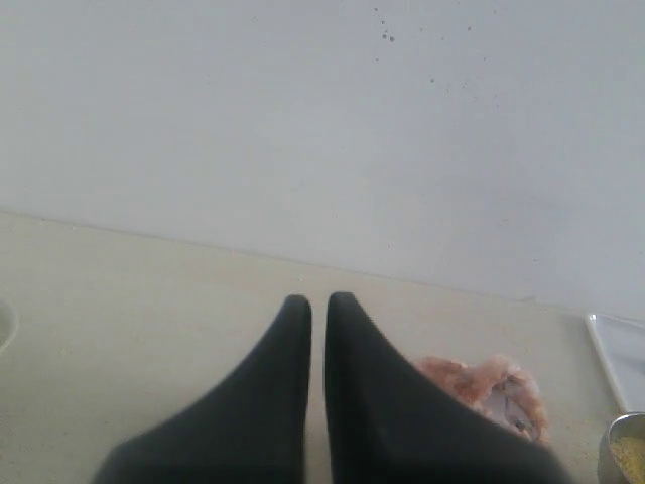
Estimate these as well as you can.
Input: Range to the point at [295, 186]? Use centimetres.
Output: Approximately 66.6 centimetres.
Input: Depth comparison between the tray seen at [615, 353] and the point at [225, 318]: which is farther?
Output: The tray seen at [615, 353].
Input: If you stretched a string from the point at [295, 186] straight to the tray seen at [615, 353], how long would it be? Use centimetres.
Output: Approximately 46.5 centimetres.
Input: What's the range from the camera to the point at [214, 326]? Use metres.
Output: Approximately 0.528 metres.
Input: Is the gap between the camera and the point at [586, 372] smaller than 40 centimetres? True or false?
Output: False.
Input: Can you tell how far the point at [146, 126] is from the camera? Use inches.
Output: Approximately 24.7 inches.
